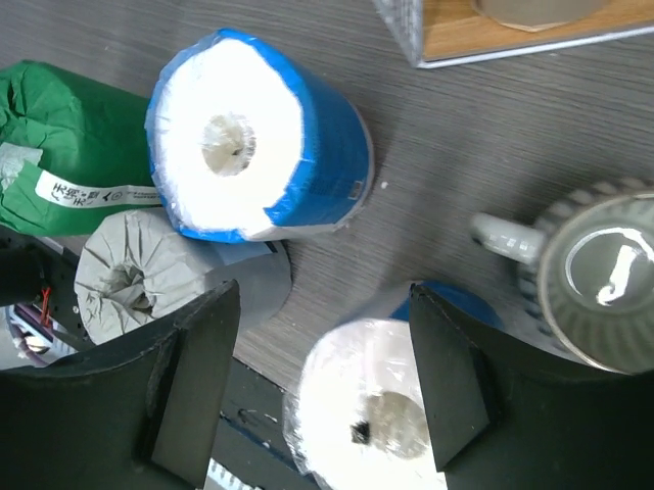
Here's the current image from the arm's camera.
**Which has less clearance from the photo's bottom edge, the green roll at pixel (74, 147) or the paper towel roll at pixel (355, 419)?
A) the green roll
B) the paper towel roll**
B

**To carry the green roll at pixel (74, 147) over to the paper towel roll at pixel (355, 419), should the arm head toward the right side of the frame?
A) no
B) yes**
B

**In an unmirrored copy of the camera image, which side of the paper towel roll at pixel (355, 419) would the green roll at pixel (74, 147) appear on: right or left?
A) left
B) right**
A

